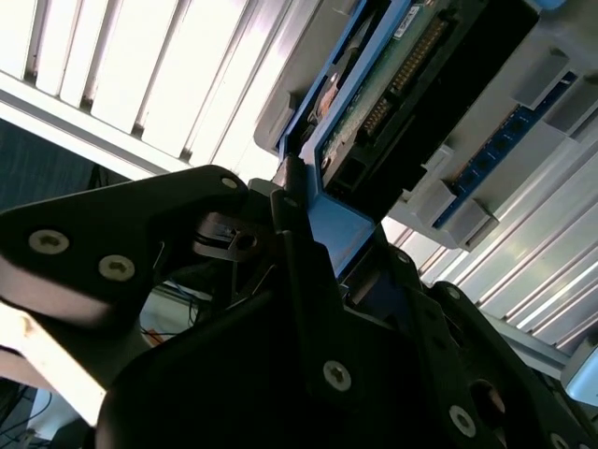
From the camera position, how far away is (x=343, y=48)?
20.5 centimetres

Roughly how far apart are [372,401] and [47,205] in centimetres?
7.5

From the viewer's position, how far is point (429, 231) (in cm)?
32.0

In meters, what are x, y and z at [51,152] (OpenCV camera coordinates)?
(-0.781, -0.220, 1.162)

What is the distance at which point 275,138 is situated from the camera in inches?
10.72

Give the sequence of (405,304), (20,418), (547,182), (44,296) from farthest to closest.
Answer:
(20,418), (547,182), (405,304), (44,296)

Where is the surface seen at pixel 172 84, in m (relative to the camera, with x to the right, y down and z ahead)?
(-0.091, -0.099, 0.265)

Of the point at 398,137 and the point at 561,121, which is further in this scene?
the point at 561,121

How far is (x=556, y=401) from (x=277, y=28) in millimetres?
246

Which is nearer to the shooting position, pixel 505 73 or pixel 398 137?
pixel 398 137

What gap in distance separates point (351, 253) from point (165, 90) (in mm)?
209

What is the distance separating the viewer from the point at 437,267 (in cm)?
35.0

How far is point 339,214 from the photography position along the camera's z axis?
0.123m

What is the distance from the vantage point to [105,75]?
262 millimetres

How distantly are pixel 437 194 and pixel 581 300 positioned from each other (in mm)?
220

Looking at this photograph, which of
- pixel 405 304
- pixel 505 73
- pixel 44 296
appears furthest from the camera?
pixel 505 73

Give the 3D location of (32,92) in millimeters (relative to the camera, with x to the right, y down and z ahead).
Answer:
(-194, -95, 267)

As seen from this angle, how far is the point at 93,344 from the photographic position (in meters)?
0.065

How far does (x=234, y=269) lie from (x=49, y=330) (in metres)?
0.051

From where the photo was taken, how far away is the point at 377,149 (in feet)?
0.378

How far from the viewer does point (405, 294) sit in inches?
3.90

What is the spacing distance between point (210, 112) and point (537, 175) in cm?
26.6
